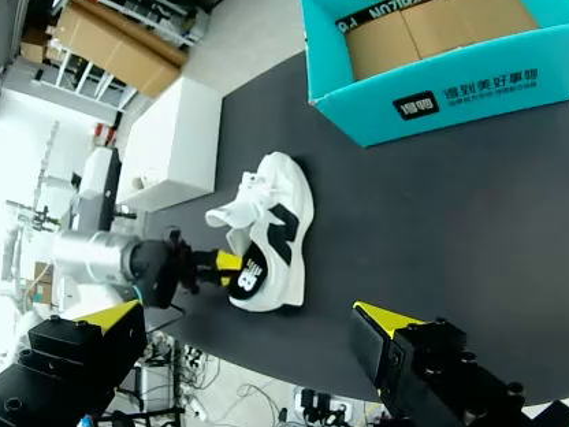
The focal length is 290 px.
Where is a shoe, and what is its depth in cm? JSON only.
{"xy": [270, 214], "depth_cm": 46.7}
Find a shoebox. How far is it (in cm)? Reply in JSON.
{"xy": [456, 26], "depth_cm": 33.3}
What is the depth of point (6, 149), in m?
3.434
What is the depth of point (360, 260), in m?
0.419
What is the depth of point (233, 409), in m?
1.476
